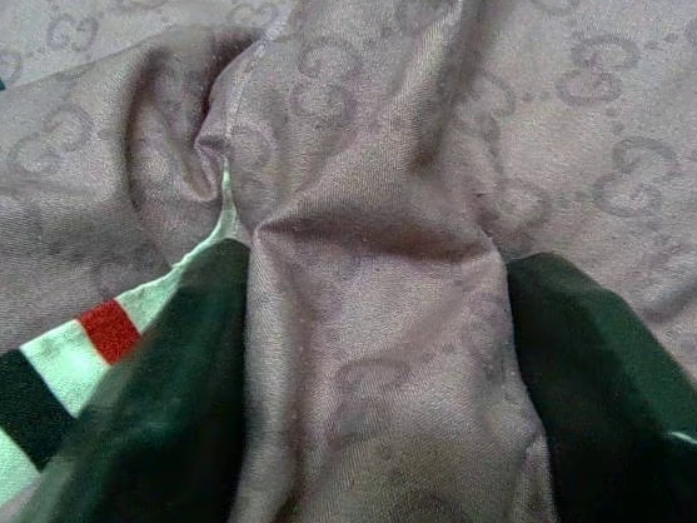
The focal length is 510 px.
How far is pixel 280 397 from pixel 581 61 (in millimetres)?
94

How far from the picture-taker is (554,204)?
0.104 m

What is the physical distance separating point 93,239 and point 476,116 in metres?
0.078

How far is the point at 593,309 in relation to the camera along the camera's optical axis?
2.88 inches

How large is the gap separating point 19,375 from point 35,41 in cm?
9.7

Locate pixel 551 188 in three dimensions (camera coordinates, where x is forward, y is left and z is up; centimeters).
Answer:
(10.4, -4.1, 1.5)

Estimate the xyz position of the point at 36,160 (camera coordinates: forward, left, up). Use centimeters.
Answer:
(9.2, 5.7, 1.8)

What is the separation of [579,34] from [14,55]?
0.140 meters

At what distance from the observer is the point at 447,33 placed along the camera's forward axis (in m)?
0.095

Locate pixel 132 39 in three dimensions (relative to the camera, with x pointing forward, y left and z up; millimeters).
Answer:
(134, 58, 59)

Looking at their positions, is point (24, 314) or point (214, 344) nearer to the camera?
point (214, 344)

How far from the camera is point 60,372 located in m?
0.081

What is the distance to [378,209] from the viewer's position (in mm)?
88

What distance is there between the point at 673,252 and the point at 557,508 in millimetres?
54

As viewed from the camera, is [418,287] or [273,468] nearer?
[273,468]

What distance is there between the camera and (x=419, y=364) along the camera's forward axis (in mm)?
80

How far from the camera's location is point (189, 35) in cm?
10.9

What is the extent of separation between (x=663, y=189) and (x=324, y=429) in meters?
0.081

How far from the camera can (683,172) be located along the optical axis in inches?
4.06

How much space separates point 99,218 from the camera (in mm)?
90

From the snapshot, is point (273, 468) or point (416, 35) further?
point (416, 35)
